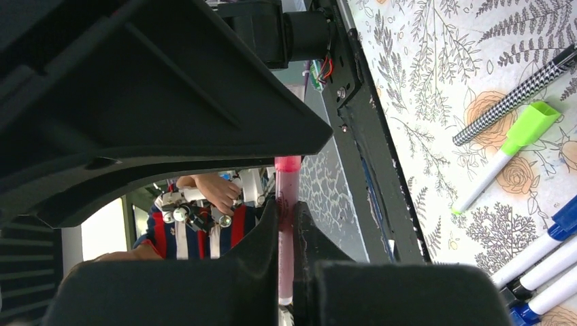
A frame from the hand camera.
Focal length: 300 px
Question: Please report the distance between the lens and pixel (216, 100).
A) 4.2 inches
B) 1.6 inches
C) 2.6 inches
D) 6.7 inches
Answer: A

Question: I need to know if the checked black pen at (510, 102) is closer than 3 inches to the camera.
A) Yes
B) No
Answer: B

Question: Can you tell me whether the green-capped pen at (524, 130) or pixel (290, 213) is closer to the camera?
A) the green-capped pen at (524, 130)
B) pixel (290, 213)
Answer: B

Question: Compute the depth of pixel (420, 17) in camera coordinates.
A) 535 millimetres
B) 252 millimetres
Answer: B

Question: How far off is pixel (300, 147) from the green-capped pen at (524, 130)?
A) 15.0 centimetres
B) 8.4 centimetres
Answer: A

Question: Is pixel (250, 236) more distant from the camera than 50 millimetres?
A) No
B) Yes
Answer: B

